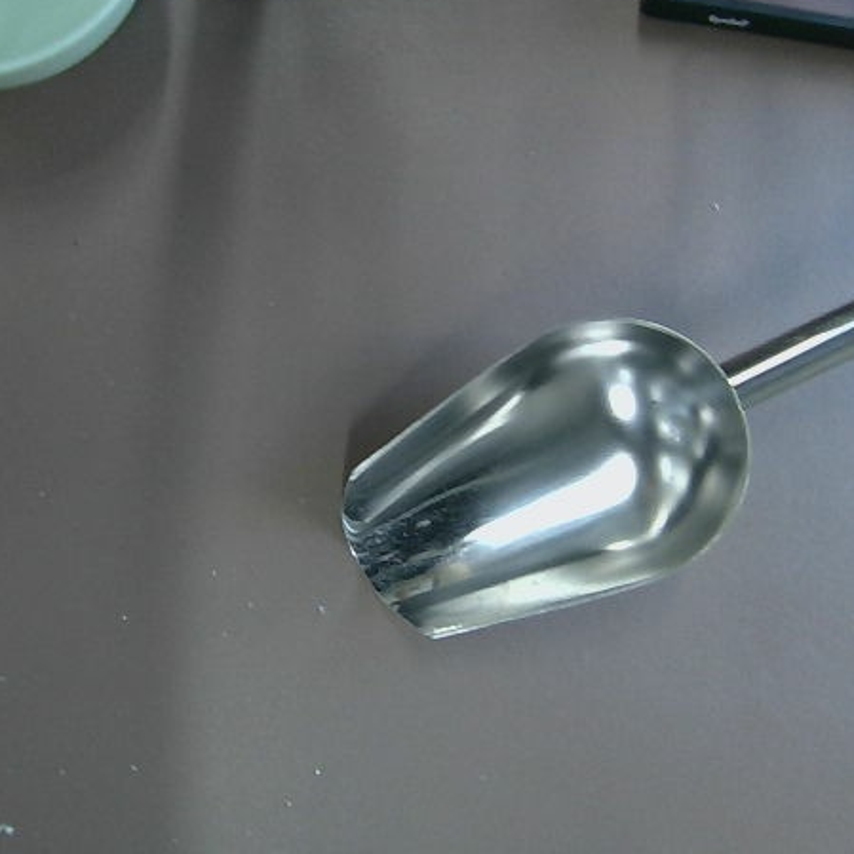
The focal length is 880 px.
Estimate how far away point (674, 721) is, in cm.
35.2
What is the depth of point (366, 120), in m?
0.346
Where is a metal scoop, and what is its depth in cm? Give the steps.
Pixel: (588, 463)
Opposite edges: (634, 321), (699, 552)
Size in pixels = sqrt((699 - 634)^2 + (552 - 321)^2) = 240 px
Real size ≈ 8.6 cm
Distance = focal length * real size / size in pixels = 880 * 8.6 / 240 = 31.5 cm
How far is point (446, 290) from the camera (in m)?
0.347
